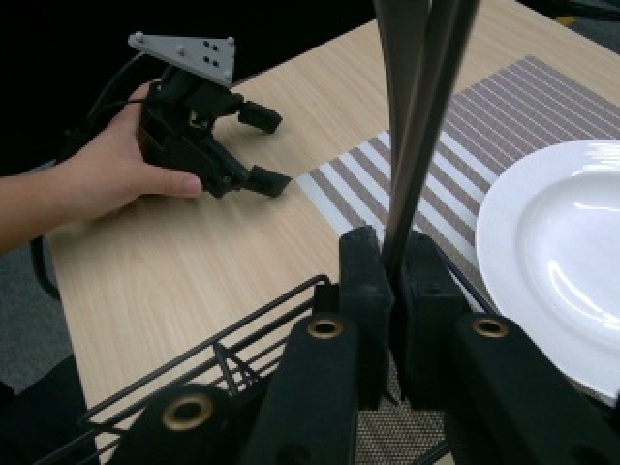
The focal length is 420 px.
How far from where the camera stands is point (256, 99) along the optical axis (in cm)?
48.2

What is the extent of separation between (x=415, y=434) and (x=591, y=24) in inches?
66.55

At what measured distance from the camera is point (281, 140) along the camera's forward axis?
0.44 meters

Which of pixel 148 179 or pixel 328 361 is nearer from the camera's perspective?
pixel 328 361

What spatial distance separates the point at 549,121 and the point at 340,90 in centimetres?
21.9

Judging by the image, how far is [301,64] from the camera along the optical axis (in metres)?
0.50

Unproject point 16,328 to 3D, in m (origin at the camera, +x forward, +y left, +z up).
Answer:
(1.138, 0.749, -0.246)

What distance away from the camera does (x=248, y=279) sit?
352 mm

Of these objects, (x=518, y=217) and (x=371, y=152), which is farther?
(x=371, y=152)

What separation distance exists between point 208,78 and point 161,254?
158 mm

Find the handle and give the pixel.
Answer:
[415, 117]

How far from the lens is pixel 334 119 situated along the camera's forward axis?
443 mm

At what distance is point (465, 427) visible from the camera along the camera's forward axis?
68mm

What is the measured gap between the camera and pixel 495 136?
15.36 inches

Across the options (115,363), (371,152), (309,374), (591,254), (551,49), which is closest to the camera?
(309,374)

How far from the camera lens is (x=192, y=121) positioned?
0.35 meters

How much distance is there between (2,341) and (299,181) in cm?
109.4

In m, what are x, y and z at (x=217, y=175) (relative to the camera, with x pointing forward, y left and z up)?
(0.342, 0.072, 0.045)
